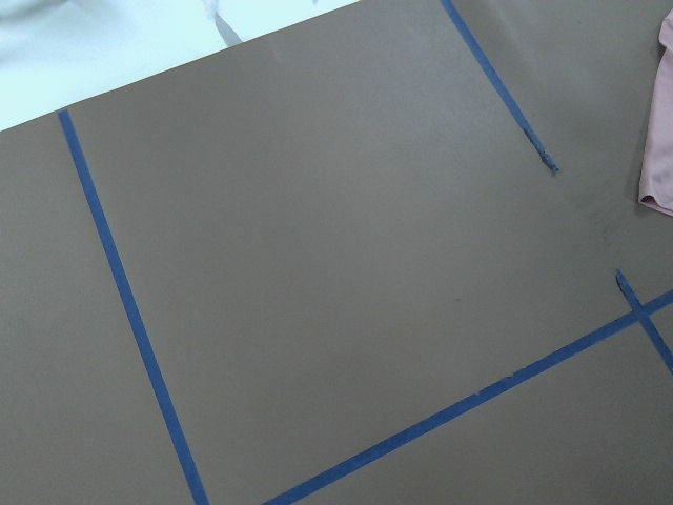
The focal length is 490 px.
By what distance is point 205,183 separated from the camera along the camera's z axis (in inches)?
17.67

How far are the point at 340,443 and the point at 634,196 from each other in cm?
35.6

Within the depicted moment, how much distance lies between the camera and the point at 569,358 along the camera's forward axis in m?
0.420

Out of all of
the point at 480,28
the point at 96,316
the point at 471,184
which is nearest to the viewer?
the point at 96,316

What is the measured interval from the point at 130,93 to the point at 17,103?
0.166 meters

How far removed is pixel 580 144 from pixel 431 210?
0.548 ft

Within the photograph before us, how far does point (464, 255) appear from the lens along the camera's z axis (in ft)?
1.447

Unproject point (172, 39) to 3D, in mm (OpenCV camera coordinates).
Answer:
(-191, -251, 569)

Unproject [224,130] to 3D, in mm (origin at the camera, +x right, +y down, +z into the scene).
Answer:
(-107, -118, 464)

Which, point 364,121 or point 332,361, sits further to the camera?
point 364,121

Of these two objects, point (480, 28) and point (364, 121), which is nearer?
point (364, 121)

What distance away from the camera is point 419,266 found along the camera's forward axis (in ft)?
1.431

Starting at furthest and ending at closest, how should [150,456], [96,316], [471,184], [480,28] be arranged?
[480,28]
[471,184]
[96,316]
[150,456]

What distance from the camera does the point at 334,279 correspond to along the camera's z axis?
16.93 inches

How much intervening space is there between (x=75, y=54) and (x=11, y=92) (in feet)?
0.267

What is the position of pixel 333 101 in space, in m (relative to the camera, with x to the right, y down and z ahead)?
(-0.003, -0.150, 0.478)

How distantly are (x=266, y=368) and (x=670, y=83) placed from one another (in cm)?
49.4

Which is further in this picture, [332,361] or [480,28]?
[480,28]

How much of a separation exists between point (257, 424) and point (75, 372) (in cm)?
15.5

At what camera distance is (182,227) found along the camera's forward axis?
1.432 feet

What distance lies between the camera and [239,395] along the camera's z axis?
1.313 ft

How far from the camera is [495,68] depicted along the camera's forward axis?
0.497m

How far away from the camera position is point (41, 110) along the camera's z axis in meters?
0.540
